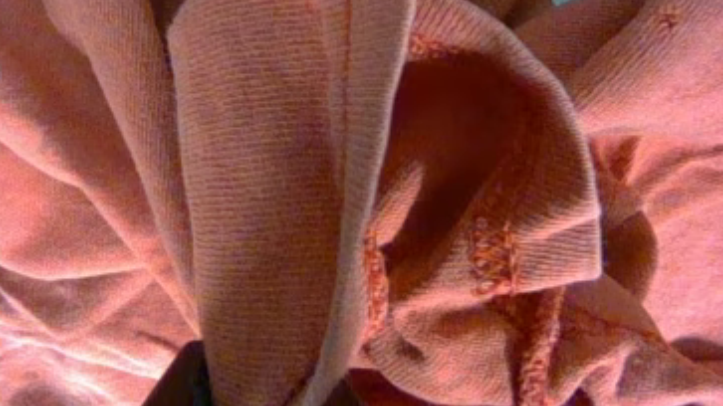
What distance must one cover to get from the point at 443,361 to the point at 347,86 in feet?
0.213

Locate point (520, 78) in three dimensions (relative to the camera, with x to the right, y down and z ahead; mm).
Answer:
(24, -20, 105)

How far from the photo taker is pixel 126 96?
0.108m

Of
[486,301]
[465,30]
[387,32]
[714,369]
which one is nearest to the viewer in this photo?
[387,32]

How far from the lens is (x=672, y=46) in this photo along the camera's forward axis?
128mm

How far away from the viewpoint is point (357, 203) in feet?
0.269

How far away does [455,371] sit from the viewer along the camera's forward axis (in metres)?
0.129

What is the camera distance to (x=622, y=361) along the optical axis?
0.138 metres

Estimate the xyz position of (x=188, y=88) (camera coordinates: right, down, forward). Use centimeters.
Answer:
(-2.4, -1.6, 8.5)

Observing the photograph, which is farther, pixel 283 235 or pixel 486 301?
pixel 486 301

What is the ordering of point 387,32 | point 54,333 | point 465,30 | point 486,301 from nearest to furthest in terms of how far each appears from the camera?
point 387,32 < point 465,30 < point 486,301 < point 54,333

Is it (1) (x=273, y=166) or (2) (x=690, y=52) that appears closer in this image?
(1) (x=273, y=166)

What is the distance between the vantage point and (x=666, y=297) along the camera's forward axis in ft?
0.633

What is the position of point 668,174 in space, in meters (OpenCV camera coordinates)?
(0.071, -0.007, 0.165)

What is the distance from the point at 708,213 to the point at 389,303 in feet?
0.337

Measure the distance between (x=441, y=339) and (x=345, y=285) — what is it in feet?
0.153

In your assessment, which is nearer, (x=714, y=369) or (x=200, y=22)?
(x=200, y=22)

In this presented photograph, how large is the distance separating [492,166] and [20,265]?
0.374 feet

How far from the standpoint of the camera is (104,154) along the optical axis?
0.434 ft

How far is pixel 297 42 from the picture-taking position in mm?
81

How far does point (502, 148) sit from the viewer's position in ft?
0.371

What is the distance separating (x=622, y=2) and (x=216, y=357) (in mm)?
105

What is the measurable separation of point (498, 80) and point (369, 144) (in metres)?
0.035
